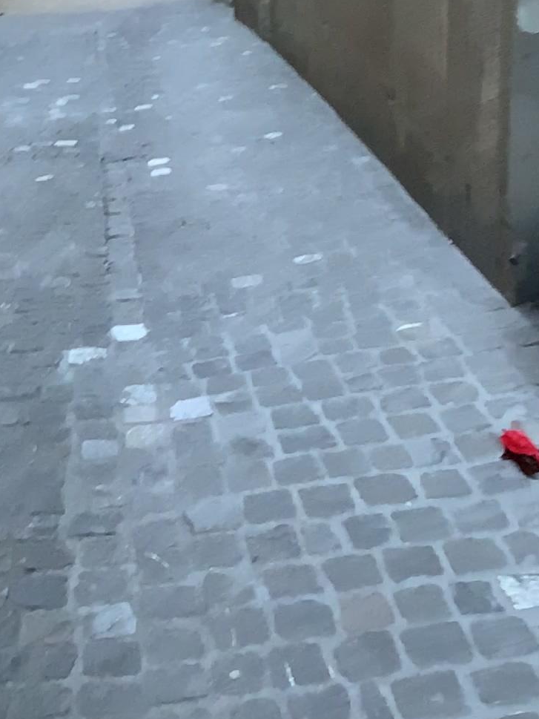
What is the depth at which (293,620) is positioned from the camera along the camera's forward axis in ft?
6.75

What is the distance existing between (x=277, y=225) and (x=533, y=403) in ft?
5.15

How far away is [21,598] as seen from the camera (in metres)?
2.14

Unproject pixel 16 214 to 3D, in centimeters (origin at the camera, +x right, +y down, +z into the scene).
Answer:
(-96, -55, 441)

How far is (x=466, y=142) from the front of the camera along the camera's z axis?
3.53 m

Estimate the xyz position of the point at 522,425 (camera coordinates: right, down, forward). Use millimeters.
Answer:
(544, 139, 2621)

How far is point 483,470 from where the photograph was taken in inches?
97.4

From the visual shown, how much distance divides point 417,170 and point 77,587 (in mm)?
2615

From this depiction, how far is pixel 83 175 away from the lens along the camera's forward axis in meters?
4.85

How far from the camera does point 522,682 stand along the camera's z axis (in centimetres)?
189

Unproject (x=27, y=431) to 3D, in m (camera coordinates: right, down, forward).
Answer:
(-0.56, 0.17, 2.76)

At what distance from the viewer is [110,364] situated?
310cm

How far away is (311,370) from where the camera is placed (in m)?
2.98

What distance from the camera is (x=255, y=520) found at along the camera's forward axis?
2366 mm
